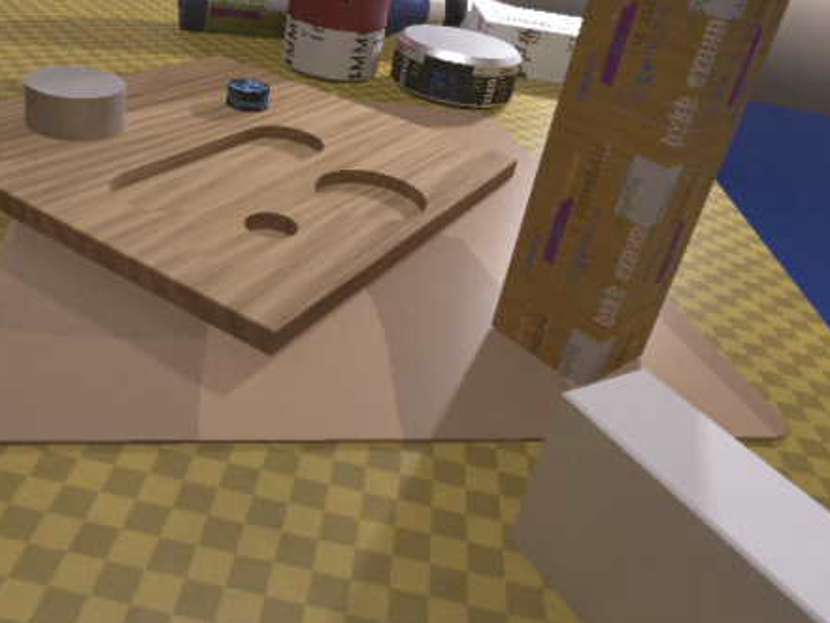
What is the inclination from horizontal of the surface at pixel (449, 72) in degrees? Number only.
90
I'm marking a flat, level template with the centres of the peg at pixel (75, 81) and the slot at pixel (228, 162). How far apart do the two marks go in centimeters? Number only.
8
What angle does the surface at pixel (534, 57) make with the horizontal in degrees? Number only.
90
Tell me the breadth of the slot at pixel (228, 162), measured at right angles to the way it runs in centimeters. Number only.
4
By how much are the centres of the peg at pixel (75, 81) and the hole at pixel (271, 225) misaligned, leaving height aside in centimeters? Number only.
12
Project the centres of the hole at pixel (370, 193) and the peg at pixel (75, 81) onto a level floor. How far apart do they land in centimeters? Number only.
14
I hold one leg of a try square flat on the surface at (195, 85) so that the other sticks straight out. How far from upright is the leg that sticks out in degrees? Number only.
0
